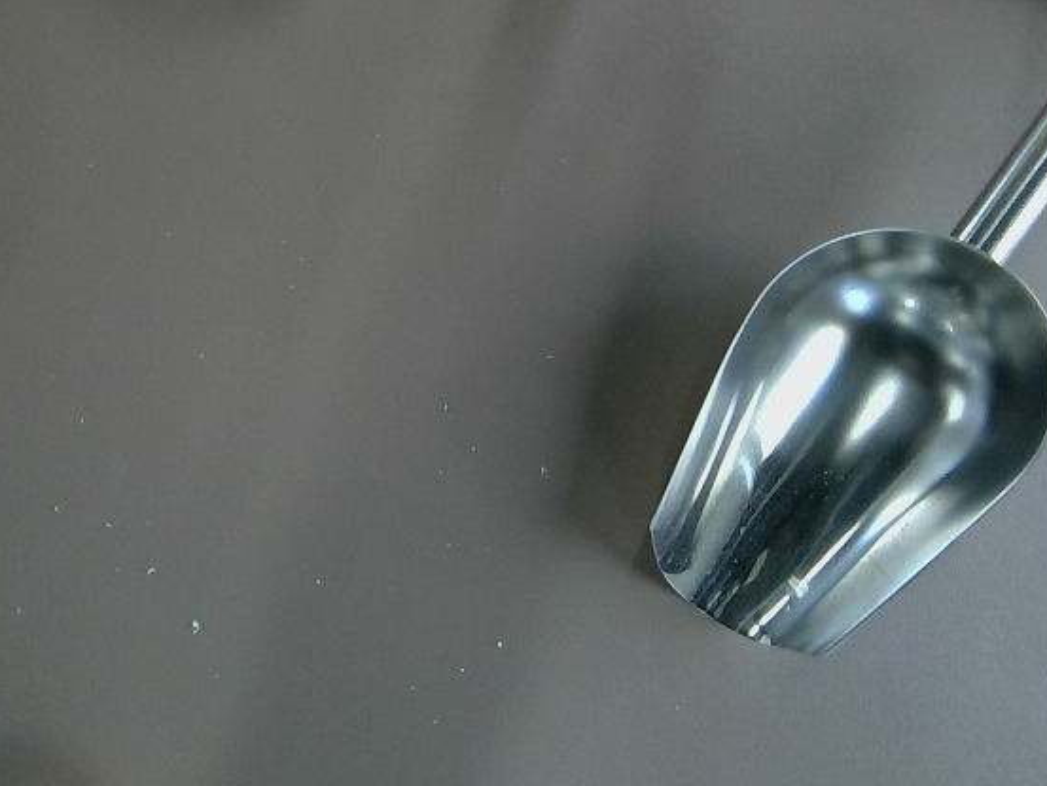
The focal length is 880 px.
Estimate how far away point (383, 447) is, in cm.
32.7
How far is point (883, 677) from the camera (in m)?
0.297
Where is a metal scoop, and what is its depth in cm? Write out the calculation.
Pixel: (877, 406)
Endpoints: (803, 255), (1009, 485)
Span in the image = √((1009 − 803)² + (485 − 255)²) = 309 px
Real span ≈ 9.5 cm
Depth = focal length × real span ÷ span in the image = 880 × 9.5 ÷ 309 = 27.1 cm
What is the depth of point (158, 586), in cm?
32.6
